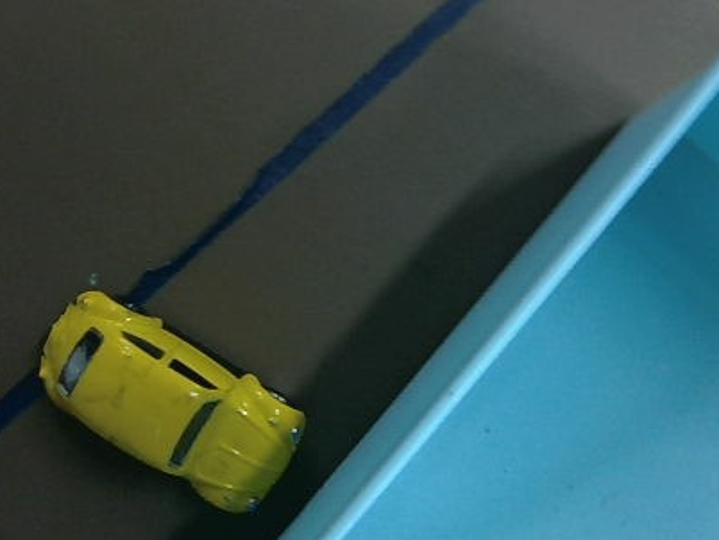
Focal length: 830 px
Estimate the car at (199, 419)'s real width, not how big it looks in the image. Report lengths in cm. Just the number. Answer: 4.5
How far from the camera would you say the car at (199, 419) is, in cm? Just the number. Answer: 31.2
